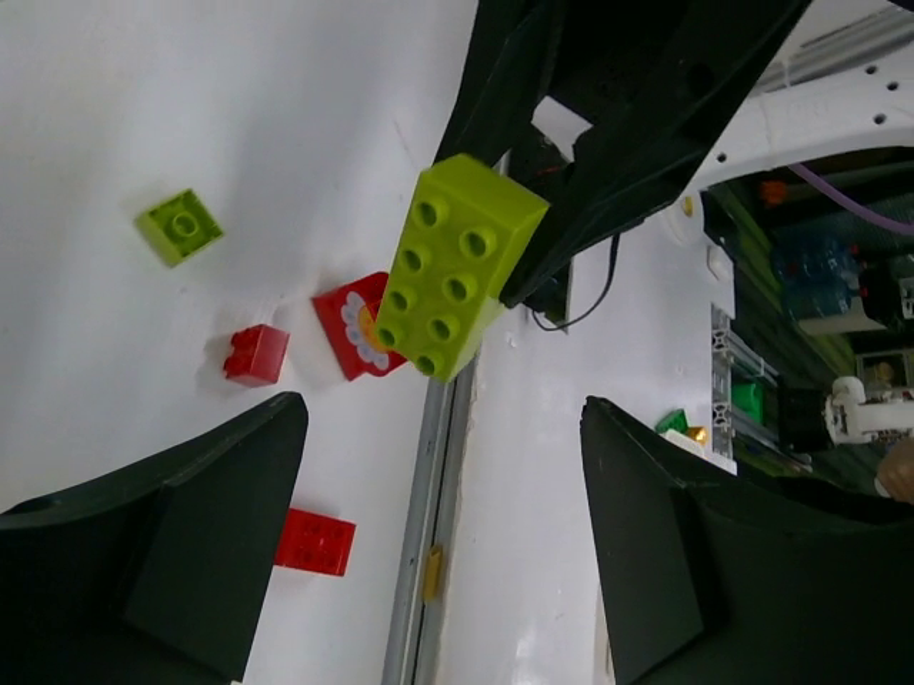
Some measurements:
Hauling the yellow-green brick seen at (474, 220) over to the green brick seen at (179, 227), which side of the yellow-green brick seen at (474, 220) is the trailing side, left or right? right
If x-coordinates increased from the right edge toward the left edge, would the yellow-green brick seen at (474, 220) have a higher x-coordinate than the green brick seen at (179, 227)? no
